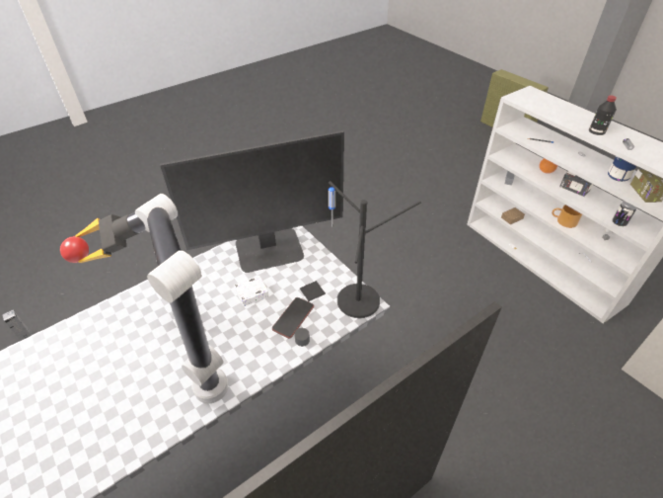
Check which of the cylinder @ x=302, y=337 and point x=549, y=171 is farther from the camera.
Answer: point x=549, y=171
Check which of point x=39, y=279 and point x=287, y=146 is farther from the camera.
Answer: point x=39, y=279
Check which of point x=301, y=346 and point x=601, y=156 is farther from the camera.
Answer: point x=601, y=156
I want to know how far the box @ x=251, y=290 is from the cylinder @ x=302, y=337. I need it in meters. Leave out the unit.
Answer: 0.24
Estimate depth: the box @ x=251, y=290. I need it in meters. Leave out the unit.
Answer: 1.42
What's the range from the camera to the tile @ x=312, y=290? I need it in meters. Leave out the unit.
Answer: 1.45
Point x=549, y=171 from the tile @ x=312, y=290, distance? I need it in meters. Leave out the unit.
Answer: 1.49
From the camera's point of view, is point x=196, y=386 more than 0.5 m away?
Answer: Yes
